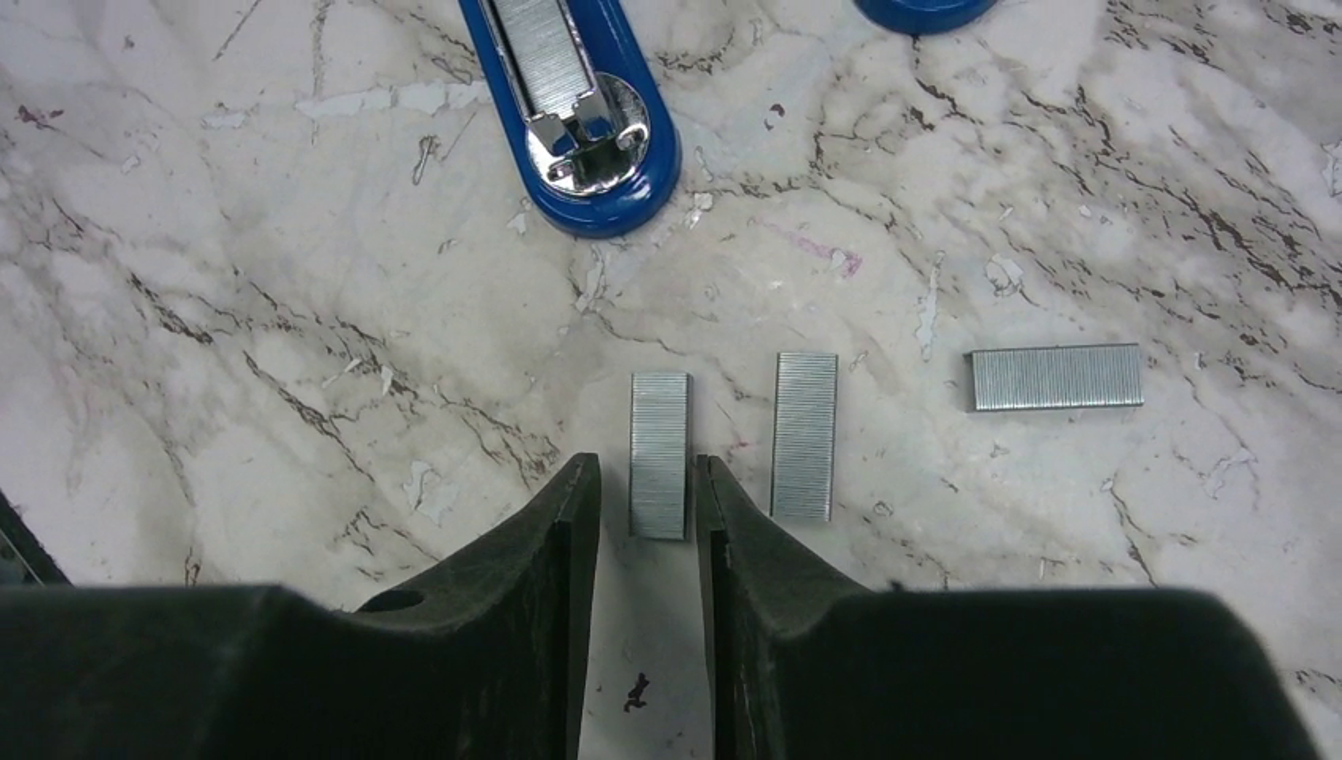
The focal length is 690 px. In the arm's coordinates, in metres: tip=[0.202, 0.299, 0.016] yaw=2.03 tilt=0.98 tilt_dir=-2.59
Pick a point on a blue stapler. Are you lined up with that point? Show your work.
Blue stapler: at (584, 114)
Spot straight below the gripper: (652, 471)
Error right in the image ~ -0.008 m
Error up in the image ~ 0.069 m
Image right, in the arm's axes = (cos(yaw), sin(yaw)) = (cos(2.03), sin(2.03)) = (-0.443, 0.896)
Image up, in the arm's axes = (-sin(yaw), cos(yaw)) = (-0.896, -0.443)
Move = error right * image right + error up * image up = -0.008 * (-0.443, 0.896) + 0.069 * (-0.896, -0.443) = (-0.058, -0.038) m
Target = tip + move = (0.202, 0.299) + (-0.058, -0.038) = (0.144, 0.261) m
Length of the move = sqrt((-0.058)**2 + (-0.038)**2) = 0.069 m
Lined up (within 0.02 m)? 0.069 >= 0.02, so no
